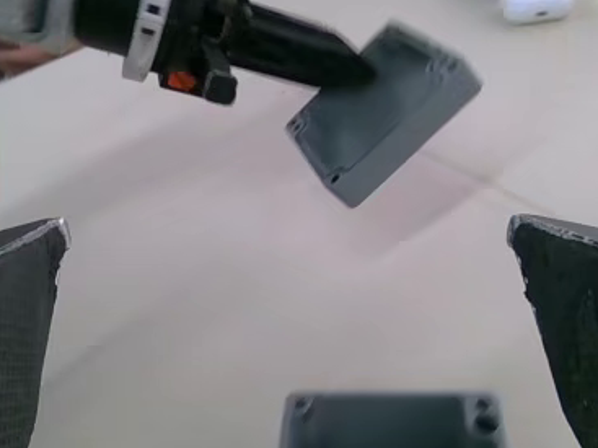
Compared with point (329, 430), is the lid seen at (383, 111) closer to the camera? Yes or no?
No.
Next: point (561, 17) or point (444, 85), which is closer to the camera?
Point (444, 85).
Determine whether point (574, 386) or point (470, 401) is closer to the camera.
Point (574, 386).
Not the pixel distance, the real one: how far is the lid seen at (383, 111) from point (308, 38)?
About 50 millimeters.
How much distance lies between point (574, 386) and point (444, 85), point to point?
About 225 millimeters.
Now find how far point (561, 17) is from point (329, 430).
About 459 millimeters.
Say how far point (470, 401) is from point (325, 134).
About 157 millimeters.
